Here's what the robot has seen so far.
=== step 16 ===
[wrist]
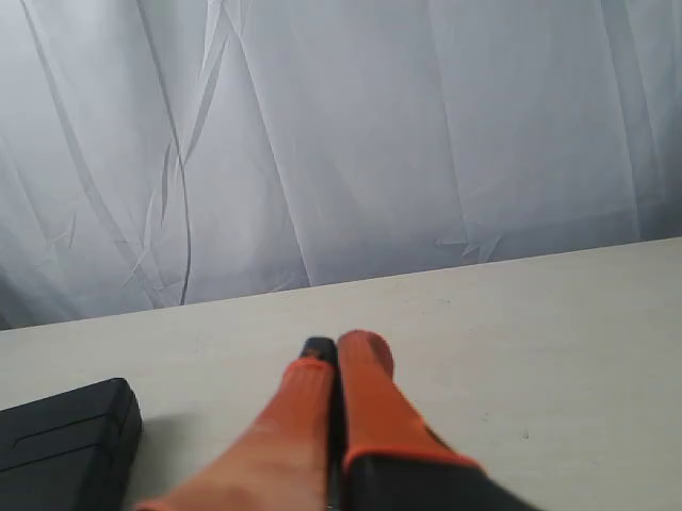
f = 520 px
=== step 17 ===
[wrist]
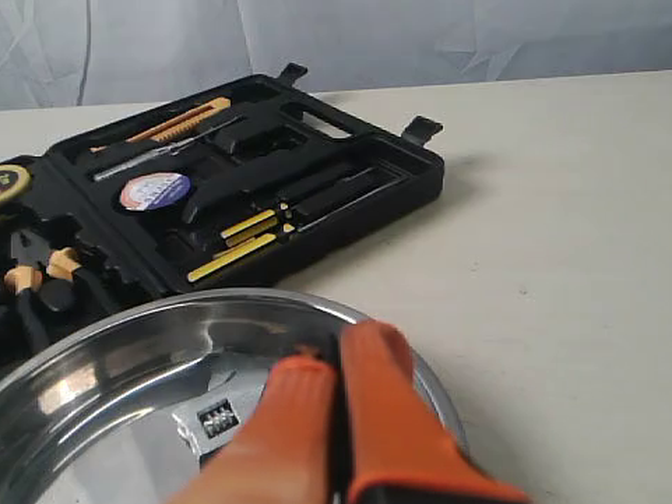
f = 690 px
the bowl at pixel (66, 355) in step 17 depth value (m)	0.36
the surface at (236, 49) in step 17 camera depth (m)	0.77
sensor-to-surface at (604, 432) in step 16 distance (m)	0.39
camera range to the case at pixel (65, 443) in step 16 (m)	0.43
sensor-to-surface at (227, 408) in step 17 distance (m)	0.36
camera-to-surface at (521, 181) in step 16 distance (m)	0.73
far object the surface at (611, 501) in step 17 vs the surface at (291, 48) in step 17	surface at (291, 48) in step 17
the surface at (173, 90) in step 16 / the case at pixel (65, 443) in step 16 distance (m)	0.50
